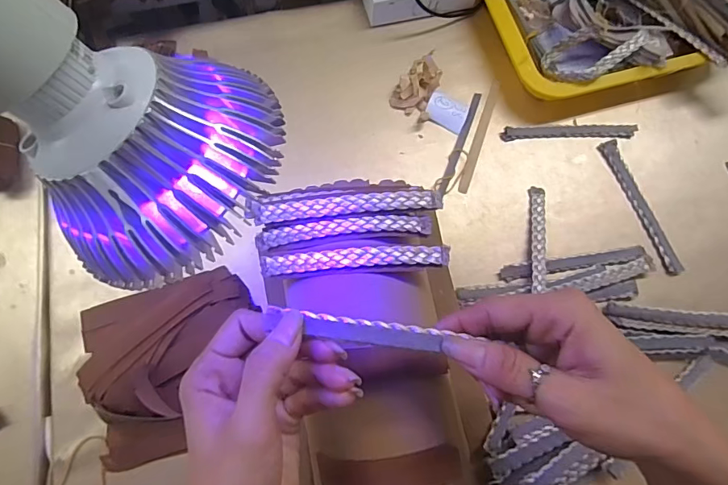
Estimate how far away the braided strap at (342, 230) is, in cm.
31.5
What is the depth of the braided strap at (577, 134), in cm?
45.9
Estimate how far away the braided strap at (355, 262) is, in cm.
30.7
